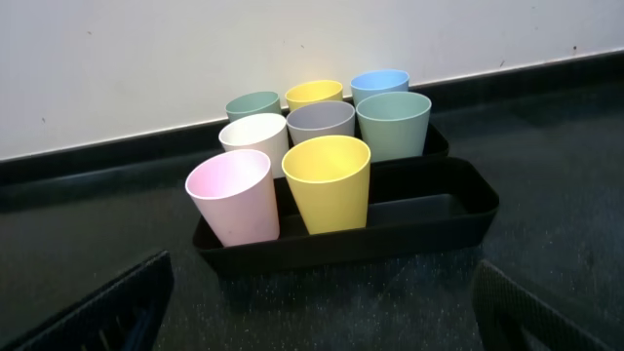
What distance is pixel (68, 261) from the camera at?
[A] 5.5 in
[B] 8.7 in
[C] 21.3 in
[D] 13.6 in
[D] 13.6 in
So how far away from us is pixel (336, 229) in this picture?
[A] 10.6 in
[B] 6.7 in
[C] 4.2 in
[A] 10.6 in
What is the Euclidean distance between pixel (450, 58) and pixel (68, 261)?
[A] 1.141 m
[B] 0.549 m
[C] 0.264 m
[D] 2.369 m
[B] 0.549 m
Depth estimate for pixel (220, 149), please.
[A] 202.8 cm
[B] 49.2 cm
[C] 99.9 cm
[B] 49.2 cm
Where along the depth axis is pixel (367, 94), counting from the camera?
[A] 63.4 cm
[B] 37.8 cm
[B] 37.8 cm
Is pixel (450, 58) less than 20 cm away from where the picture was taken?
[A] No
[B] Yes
[A] No
